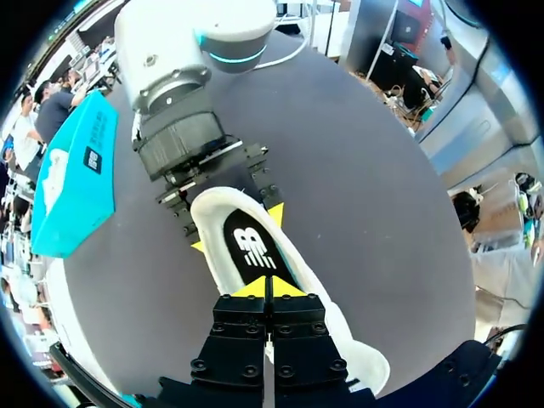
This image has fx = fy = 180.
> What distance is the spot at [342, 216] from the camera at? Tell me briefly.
Around 247 mm.
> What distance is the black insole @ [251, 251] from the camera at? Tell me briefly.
Around 201 mm.
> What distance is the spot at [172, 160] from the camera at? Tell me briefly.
Around 98 mm.
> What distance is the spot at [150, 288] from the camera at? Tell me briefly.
Around 223 mm.
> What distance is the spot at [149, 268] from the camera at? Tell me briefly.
Around 232 mm.
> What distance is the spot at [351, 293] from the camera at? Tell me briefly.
Around 216 mm.
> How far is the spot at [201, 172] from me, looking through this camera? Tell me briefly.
Close to 164 mm.
